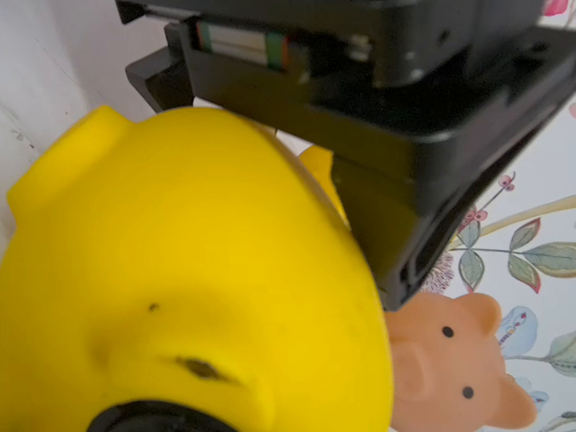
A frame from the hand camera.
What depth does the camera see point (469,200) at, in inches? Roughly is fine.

4 in

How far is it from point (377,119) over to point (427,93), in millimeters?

11 mm

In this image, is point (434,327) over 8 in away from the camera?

yes

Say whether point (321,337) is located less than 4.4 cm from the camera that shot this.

no

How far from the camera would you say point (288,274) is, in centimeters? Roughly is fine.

8 cm

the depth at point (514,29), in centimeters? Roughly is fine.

9 cm

